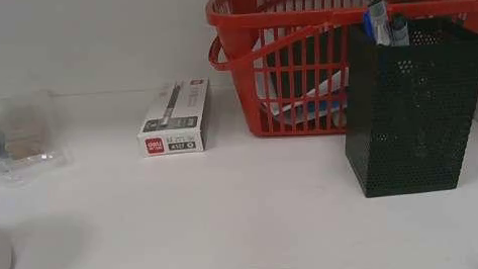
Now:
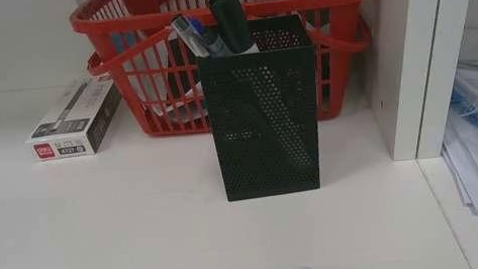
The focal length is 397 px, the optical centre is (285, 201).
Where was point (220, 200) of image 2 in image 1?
[356, 197]
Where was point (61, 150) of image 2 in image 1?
[171, 145]
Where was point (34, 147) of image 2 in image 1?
[146, 141]
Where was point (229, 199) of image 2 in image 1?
[367, 196]
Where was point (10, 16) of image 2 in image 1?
[108, 20]
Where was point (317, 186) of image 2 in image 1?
[454, 186]
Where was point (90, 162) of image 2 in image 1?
[201, 158]
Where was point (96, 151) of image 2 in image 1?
[204, 148]
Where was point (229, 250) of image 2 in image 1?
[384, 242]
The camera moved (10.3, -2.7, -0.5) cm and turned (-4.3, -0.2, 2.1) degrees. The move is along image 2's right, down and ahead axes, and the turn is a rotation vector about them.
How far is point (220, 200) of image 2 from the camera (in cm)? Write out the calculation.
Match in image 1: (356, 197)
Lens distortion: small
With the camera's turn undone = (356, 197) rotated by (4.3, 0.2, -2.1) degrees = (357, 164)
Disparity in x = 357 − 220 = 137 px
Pixels from centre = 357 − 285 = 72 px
Depth = (focal length × move right − pixels from centre × move ahead) / disparity = (397 × 10.3 − 72 × (-0.5)) / 137 = (4089.1 − (-36)) / 137 = 4125.1 / 137 = 30.1 cm
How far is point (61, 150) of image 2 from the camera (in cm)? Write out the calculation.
Match in image 1: (171, 145)
Lens distortion: small
With the camera's turn undone = (171, 145) rotated by (4.3, 0.2, -2.1) degrees = (168, 119)
Disparity in x = 168 − 61 = 107 px
Pixels from centre = 168 − 285 = -117 px
Depth = (focal length × move right − pixels from centre × move ahead) / disparity = (397 × 10.3 − (-117) × (-0.5)) / 107 = (4089.1 − 58.5) / 107 = 4030.6 / 107 = 37.7 cm
